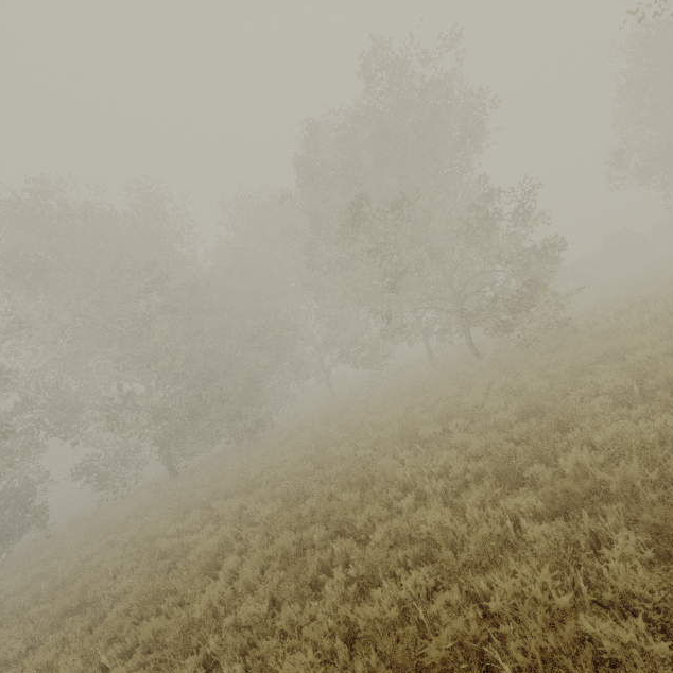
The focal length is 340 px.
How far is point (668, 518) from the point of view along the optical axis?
3.20 m

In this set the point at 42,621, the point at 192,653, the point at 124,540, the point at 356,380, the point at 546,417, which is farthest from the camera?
the point at 356,380

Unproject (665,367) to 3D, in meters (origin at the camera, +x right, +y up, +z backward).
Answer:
(6.19, -0.59, -6.37)

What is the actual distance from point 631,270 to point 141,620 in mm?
32433

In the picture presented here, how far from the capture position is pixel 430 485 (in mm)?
6264

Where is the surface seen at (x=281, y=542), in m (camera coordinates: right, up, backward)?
(-0.97, -3.68, -6.07)

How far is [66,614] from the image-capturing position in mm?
8002

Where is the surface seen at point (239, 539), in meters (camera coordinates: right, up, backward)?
(-2.39, -5.01, -8.38)

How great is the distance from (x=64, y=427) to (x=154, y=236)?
38.3 ft

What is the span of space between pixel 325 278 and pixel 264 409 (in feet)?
29.8

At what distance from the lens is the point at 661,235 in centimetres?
2883

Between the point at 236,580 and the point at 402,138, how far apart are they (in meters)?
15.9

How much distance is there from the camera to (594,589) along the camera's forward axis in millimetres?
3448

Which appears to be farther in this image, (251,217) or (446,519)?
(251,217)

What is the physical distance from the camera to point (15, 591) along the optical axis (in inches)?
430

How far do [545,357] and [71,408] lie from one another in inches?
884

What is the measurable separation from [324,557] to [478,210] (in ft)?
41.3

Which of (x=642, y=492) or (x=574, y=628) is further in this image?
(x=642, y=492)

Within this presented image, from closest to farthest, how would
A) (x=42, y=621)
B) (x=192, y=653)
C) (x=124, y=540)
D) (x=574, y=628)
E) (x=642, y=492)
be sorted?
(x=574, y=628), (x=642, y=492), (x=192, y=653), (x=42, y=621), (x=124, y=540)

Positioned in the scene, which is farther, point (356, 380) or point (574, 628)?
point (356, 380)

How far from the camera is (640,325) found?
999cm

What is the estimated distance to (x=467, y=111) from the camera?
15.2 m

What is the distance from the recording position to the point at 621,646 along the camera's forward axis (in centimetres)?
250
